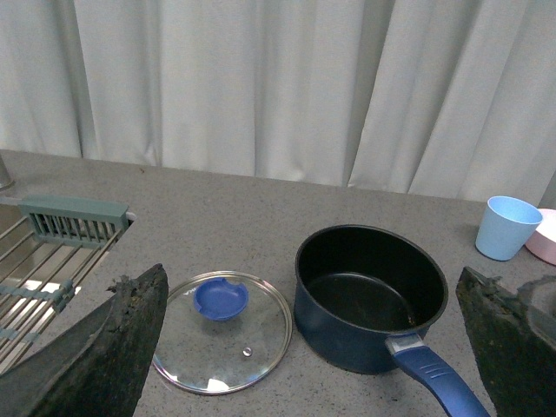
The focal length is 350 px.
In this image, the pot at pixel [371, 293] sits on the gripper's right.
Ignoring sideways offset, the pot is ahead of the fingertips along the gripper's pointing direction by 0.270 metres.
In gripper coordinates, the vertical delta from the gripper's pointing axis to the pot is 0.257 metres down.
